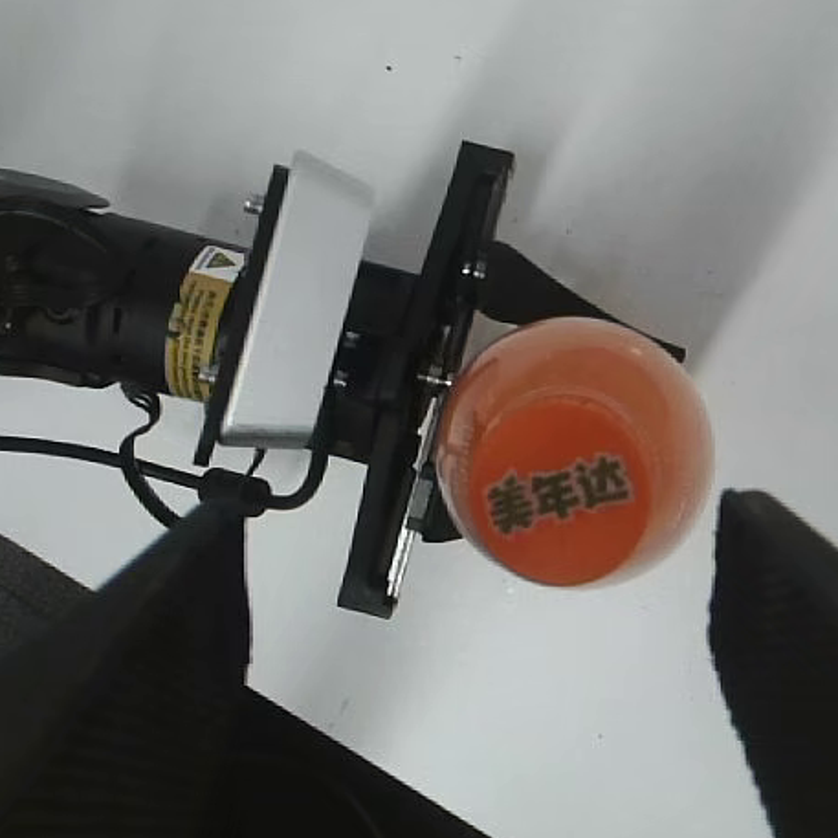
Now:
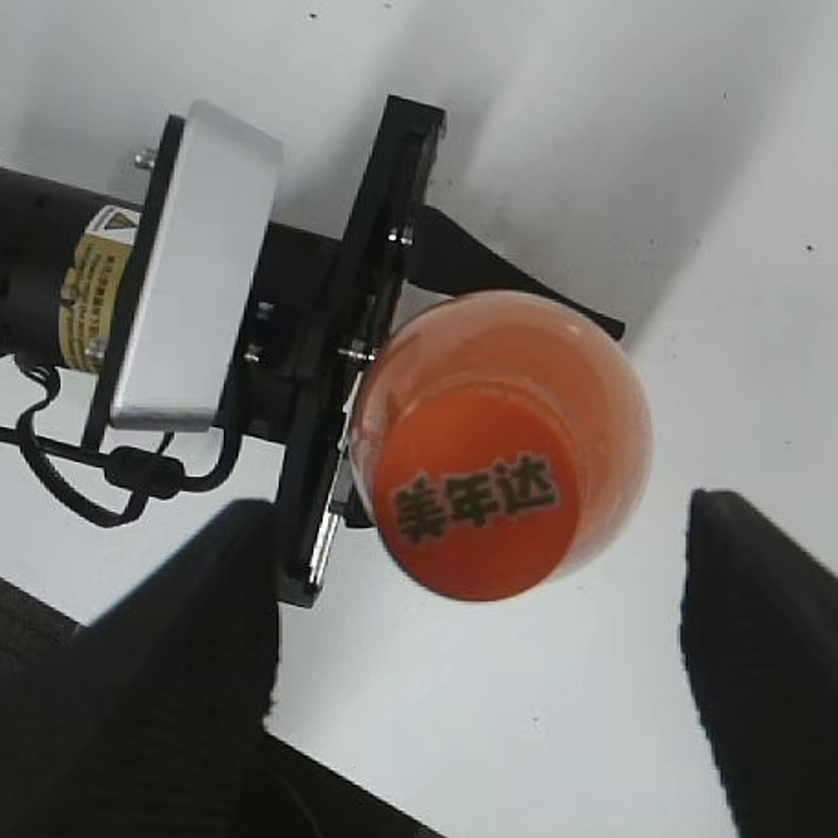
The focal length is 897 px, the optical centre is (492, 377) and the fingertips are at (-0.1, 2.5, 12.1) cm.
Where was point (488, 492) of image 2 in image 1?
[570, 488]
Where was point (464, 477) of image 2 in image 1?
[549, 475]
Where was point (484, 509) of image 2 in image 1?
[566, 503]
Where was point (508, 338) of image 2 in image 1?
[581, 358]
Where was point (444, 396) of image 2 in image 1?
[527, 408]
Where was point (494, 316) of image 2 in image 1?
[566, 339]
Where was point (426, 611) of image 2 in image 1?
[495, 630]
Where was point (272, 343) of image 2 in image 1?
[357, 370]
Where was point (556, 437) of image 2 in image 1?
[628, 441]
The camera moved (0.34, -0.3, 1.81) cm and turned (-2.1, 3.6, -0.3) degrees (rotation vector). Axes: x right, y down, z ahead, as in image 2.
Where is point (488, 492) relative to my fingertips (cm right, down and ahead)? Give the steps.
Same point in image 1: (570, 488)
Lens distortion: small
Corrected for the turn = (570, 488) rotated by (2.1, -3.6, 0.3) degrees = (513, 455)
Disparity in y = 455 − 492 = -37 px
Pixels from centre = 455 − 377 = 78 px
Depth = (focal length × move down − pixels from centre × move ahead) ÷ disparity = (897 × (-0.3) − 78 × 1.81) ÷ (-37) = (-269.1 − 141.18) ÷ (-37) = -410.28 ÷ (-37) = 11.1 cm
Right of the camera = (x − centre x) × depth ÷ focal length = (488 − 492) × 11.1 ÷ 897 = 0.0 cm
Down from the camera = (y − centre y) × depth ÷ focal length = (492 − 377) × 11.1 ÷ 897 = 1.4 cm
From the fingertips = (right, down, depth) − fingertips = (0.0, 1.4, 11.1) − (-0.1, 2.5, 12.1) = (0.1, -1.1, -1.0) cm
Is that point where the fingertips would close? maybe
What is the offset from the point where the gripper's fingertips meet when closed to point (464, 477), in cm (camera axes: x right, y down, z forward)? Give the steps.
Same point in image 1: (549, 475)
Lens distortion: small
Corrected for the turn = (549, 475) rotated by (2.1, -3.6, 0.3) degrees = (492, 442)
Disparity in y = 442 − 477 = -35 px
Pixels from centre = 442 − 377 = 65 px
Depth = (focal length × move down − pixels from centre × move ahead) ÷ disparity = (897 × (-0.3) − 65 × 1.81) ÷ (-35) = (-269.1 − 117.65) ÷ (-35) = -386.75 ÷ (-35) = 11.1 cm
Right of the camera = (x − centre x) × depth ÷ focal length = (464 − 492) × 11.1 ÷ 897 = -0.3 cm
Down from the camera = (y − centre y) × depth ÷ focal length = (477 − 377) × 11.1 ÷ 897 = 1.2 cm
From the fingertips = (right, down, depth) − fingertips = (-0.3, 1.2, 11.1) − (-0.1, 2.5, 12.1) = (-0.2, -1.3, -1.0) cm
Is that point where the fingertips would close? maybe
